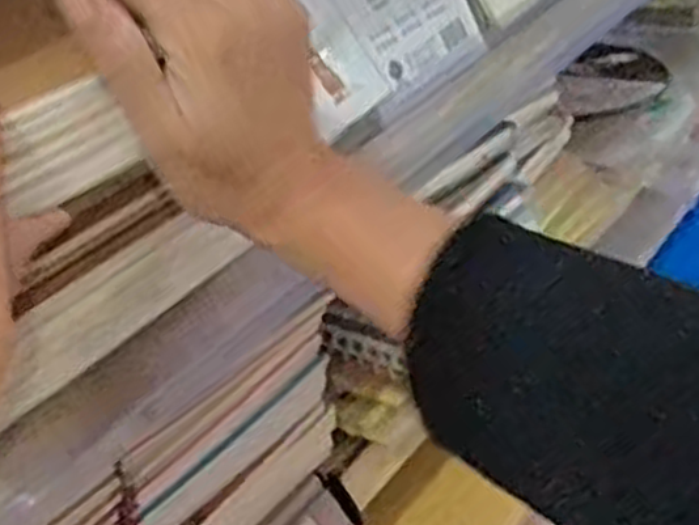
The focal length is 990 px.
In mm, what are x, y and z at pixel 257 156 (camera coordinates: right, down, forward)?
(-34, -38, 357)

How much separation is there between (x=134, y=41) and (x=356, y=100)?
0.895 feet

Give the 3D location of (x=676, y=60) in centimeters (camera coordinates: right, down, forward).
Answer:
(38.5, -24.0, 125.1)

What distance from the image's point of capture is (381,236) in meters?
0.363

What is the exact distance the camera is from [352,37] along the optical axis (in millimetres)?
591

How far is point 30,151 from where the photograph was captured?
12.97 inches

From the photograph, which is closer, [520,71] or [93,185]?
[93,185]

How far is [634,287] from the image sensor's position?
1.135 feet

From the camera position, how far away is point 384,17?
2.125ft

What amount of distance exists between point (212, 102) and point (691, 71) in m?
1.054

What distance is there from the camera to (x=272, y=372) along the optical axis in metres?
0.602

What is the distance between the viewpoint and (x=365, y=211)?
36.6 cm

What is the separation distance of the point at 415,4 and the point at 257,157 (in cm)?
35.2

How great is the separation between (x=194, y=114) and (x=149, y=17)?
3.7 cm

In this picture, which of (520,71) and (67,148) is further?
(520,71)

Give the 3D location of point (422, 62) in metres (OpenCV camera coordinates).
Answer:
(0.045, -0.130, 0.661)

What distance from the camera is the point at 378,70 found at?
0.623 m

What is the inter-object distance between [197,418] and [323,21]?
0.801 ft

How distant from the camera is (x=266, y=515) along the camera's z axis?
0.647m

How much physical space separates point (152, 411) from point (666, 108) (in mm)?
710
